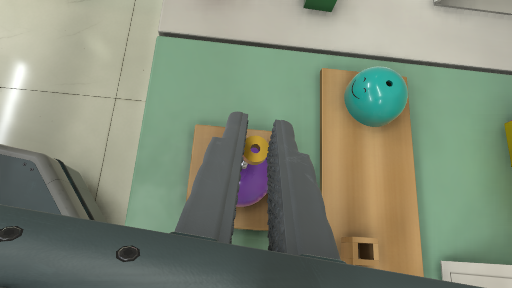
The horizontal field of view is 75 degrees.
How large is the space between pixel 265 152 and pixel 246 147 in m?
0.012

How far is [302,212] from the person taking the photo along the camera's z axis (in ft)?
0.377

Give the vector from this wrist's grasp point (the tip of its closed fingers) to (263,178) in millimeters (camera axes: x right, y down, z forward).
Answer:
(5, 33, 54)

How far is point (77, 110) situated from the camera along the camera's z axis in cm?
114.6

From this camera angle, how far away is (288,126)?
0.637 feet

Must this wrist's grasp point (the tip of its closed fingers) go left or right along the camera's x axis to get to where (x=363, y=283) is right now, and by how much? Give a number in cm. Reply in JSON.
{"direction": "right", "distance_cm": 2.3}

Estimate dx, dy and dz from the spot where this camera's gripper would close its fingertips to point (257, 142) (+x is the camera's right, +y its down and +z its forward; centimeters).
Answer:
(0.0, 0.5, 0.0)

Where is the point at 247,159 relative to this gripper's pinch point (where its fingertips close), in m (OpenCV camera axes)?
(-0.006, 0.015, -0.004)

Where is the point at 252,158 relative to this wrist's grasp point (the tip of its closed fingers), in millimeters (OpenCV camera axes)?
(-3, 15, -3)

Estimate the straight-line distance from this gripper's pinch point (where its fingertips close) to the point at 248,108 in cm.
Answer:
12.2

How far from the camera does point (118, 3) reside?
1.284m

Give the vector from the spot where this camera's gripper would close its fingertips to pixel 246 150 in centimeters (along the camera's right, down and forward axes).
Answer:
(-0.7, 1.0, -0.2)

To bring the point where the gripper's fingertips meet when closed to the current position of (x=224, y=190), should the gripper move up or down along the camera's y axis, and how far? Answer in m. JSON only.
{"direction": "down", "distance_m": 0.022}

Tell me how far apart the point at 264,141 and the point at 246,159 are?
0.052 ft

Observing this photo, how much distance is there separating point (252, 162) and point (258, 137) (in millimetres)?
16

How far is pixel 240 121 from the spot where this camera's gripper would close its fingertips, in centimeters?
2.5

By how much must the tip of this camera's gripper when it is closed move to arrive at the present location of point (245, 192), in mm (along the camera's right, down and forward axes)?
(-9, 43, 51)

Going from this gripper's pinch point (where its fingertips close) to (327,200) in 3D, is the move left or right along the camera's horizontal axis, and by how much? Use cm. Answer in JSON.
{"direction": "right", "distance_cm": 6.2}

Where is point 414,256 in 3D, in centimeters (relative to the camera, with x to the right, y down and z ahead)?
(13.8, 9.8, 29.4)

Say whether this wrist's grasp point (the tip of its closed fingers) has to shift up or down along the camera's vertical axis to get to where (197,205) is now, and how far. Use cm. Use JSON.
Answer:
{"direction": "down", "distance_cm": 2.6}
